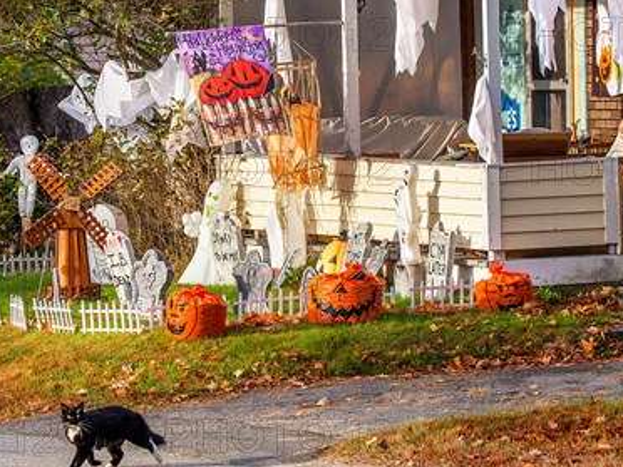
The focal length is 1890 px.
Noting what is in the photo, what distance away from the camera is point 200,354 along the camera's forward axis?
15.1 m

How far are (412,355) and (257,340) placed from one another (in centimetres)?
135

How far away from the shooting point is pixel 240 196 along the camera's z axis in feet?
66.0

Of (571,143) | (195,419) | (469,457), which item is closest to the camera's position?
(469,457)

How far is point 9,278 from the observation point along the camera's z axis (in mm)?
21522

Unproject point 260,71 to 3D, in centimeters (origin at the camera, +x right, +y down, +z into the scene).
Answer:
(-50, -159, 1841)

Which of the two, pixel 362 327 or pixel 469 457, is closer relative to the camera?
pixel 469 457

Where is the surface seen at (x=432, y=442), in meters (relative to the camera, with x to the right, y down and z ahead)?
(0.75, 1.29, 11.66)

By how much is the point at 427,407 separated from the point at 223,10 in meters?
8.45

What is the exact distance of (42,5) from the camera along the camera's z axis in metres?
21.3

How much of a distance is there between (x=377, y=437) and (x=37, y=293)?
827 centimetres

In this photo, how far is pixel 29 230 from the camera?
18.1 metres

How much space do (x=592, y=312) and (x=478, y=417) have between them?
3.82 metres

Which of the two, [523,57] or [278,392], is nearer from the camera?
[278,392]

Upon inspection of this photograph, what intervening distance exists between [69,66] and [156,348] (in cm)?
776

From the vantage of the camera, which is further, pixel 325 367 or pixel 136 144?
pixel 136 144

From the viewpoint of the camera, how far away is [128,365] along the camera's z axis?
49.8ft

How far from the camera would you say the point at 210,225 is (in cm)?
1896

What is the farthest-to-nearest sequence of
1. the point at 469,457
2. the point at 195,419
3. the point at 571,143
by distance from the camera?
the point at 571,143 → the point at 195,419 → the point at 469,457

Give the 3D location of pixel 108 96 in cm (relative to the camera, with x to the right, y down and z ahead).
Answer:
(-215, -145, 1991)

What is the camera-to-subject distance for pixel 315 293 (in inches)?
629

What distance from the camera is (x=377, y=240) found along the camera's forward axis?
721 inches

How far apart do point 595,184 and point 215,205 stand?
4.26 metres
